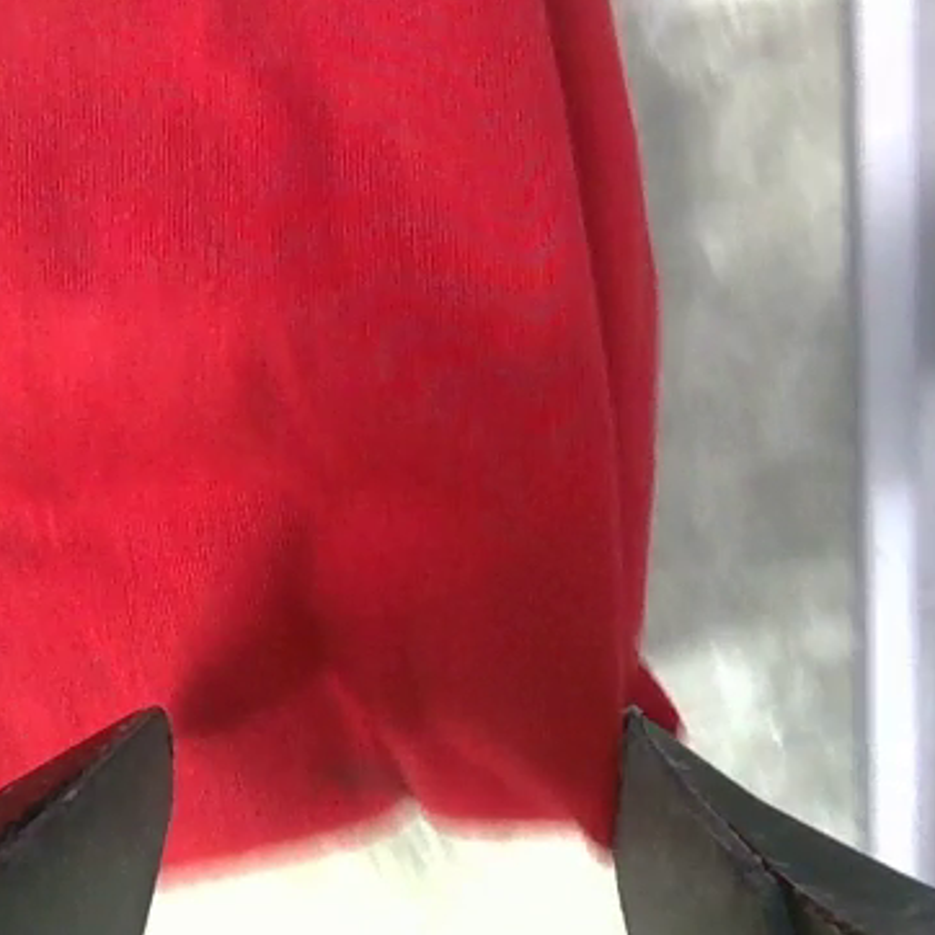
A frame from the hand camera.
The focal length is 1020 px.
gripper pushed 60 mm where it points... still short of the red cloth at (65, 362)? Nope.
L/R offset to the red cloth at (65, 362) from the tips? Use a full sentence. Relative to the jaws, the side-to-side position of the red cloth at (65, 362) is 0.042 m to the left.
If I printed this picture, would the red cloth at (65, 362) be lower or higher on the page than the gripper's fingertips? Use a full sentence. In the picture, the red cloth at (65, 362) appears higher than the gripper's fingertips.
